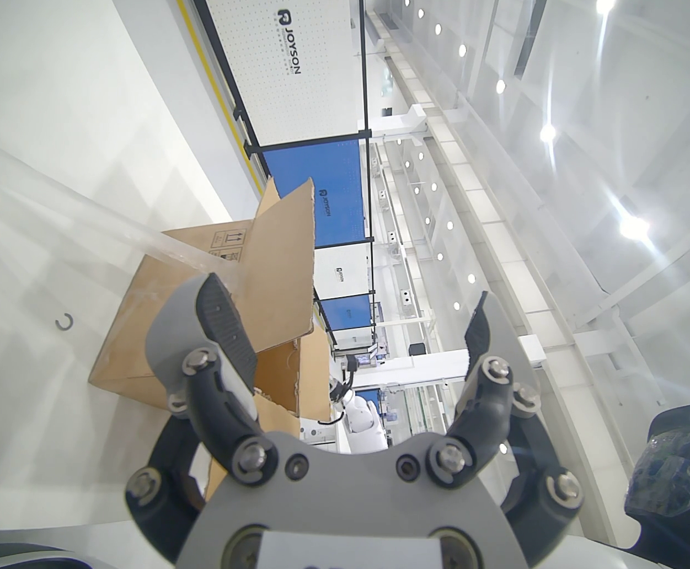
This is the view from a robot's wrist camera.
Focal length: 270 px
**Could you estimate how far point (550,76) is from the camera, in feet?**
roughly 11.5 ft

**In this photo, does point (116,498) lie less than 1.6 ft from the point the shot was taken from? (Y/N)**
Y

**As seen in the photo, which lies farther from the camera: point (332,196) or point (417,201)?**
point (417,201)

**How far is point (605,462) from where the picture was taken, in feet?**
roughly 10.5 ft

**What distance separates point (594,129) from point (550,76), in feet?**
roughly 3.9 ft

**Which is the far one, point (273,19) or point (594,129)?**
point (594,129)

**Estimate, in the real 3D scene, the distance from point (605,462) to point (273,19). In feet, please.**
roughly 20.2 ft

